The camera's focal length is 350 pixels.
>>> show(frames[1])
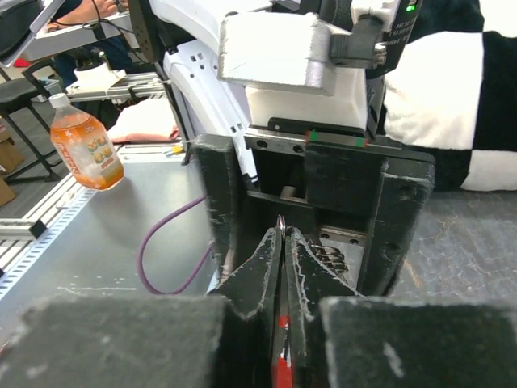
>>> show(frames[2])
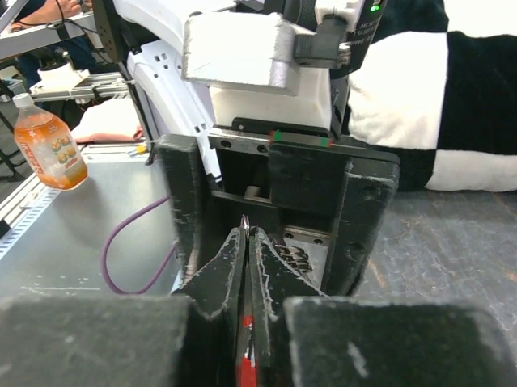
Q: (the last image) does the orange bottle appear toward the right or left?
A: left
